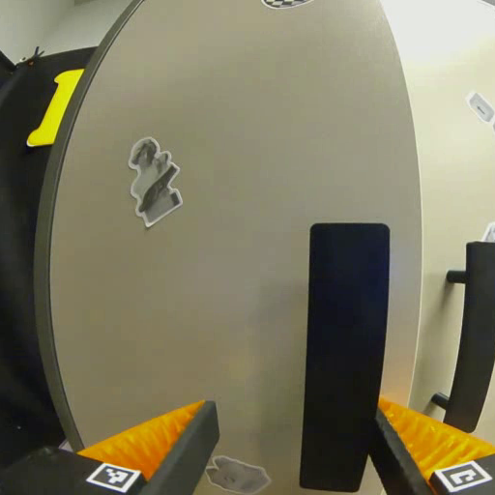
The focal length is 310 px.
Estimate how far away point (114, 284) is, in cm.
17.6
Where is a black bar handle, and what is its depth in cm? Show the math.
Location: (344, 290)
Edges: (305, 355), (383, 358)
Apparent size = sqrt((383 - 305)**2 + (358 - 355)**2) = 78 px
Physical size ~ 3.0 cm
Distance = focal length * physical size / apparent size = 310 * 3.0 / 78 = 11.9 cm
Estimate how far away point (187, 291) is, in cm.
16.6
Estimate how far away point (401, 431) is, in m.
0.101
